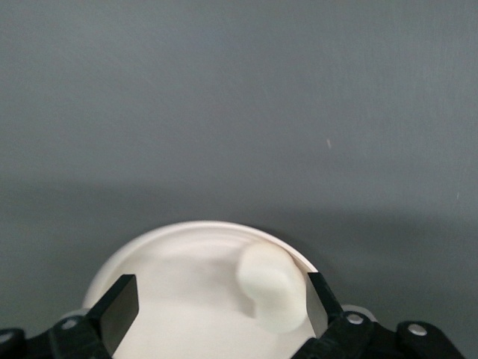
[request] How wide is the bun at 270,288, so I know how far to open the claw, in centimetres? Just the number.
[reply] 4.2
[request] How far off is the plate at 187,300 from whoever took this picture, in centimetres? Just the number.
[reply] 24.1
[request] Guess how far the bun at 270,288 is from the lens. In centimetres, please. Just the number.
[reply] 20.5
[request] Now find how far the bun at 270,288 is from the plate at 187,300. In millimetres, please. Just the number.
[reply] 79
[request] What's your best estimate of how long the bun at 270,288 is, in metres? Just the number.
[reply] 0.068
